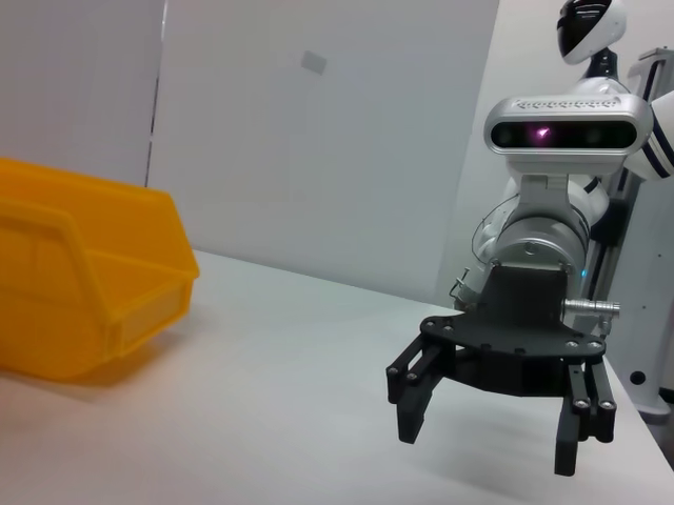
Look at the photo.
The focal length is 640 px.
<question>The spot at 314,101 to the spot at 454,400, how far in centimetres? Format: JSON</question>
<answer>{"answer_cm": 44.4}</answer>
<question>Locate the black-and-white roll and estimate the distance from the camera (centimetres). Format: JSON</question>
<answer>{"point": null, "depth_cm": null}</answer>
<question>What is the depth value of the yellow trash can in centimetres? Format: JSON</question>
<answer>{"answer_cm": 40.3}</answer>
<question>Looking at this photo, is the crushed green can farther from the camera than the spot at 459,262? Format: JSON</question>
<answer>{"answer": null}</answer>
